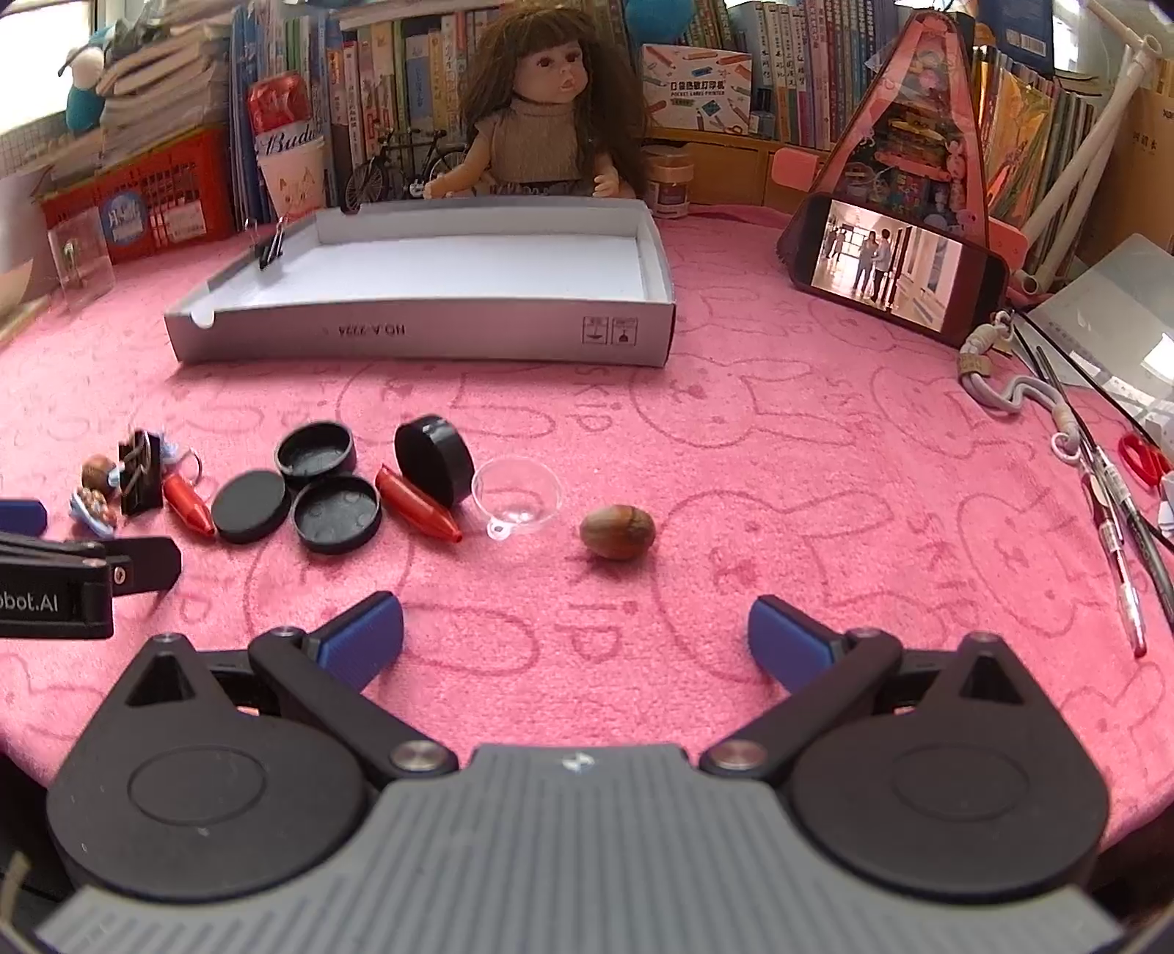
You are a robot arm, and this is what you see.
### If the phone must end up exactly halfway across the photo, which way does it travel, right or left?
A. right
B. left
B

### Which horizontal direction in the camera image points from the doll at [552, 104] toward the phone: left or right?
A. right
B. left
A

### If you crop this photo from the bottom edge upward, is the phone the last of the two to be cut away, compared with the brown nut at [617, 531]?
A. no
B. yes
B

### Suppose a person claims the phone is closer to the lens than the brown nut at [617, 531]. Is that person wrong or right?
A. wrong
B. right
A

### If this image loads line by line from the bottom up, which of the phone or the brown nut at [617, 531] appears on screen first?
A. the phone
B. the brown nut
B

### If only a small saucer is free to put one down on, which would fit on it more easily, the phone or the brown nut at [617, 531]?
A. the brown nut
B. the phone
A

